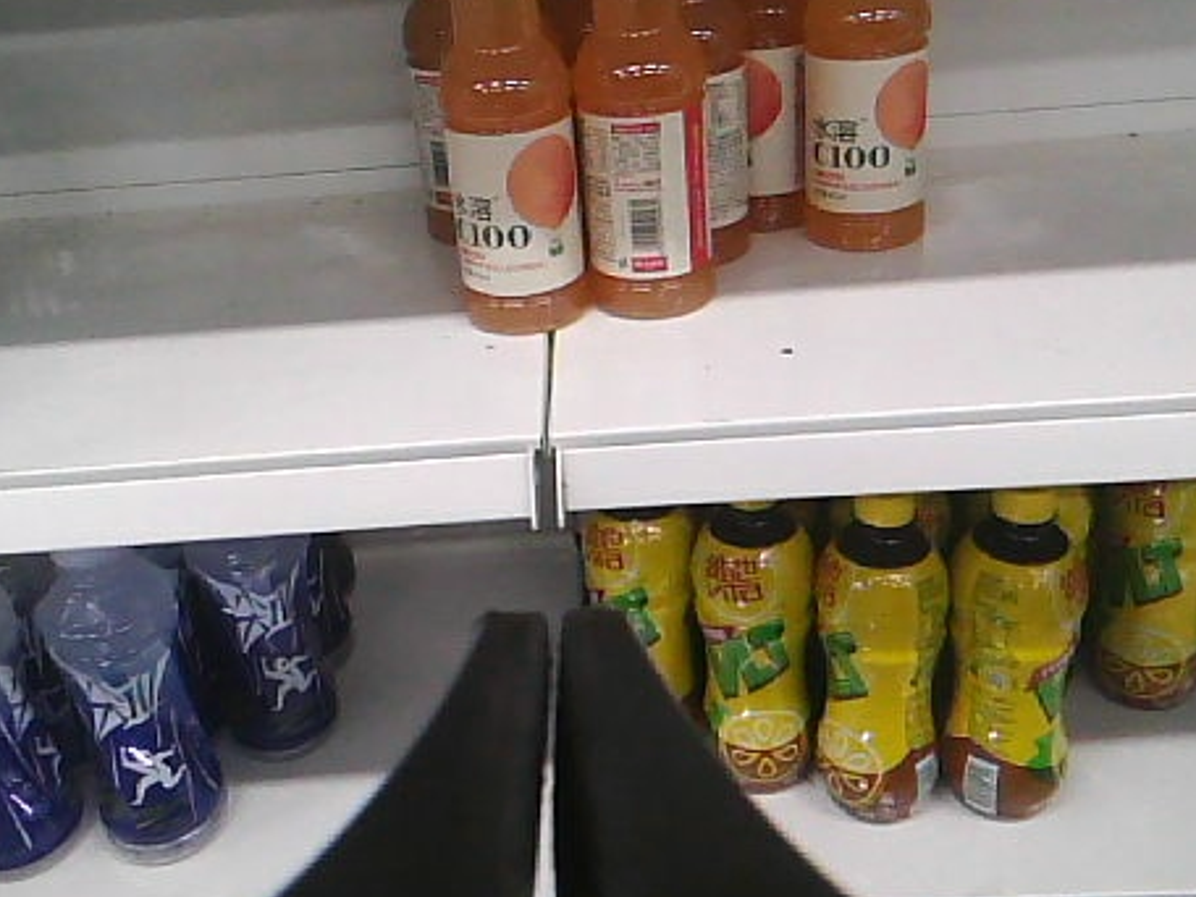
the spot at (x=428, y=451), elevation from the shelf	0.0 centimeters
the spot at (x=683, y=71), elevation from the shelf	12.1 centimeters
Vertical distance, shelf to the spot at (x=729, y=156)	6.0 centimeters
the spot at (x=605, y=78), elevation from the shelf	12.2 centimeters
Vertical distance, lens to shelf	29.0 centimeters
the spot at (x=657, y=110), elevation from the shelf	10.7 centimeters
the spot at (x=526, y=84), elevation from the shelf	12.4 centimeters
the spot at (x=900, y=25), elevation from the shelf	11.7 centimeters
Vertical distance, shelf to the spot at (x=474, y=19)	15.4 centimeters
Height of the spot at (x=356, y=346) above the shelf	0.0 centimeters
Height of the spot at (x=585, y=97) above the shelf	11.3 centimeters
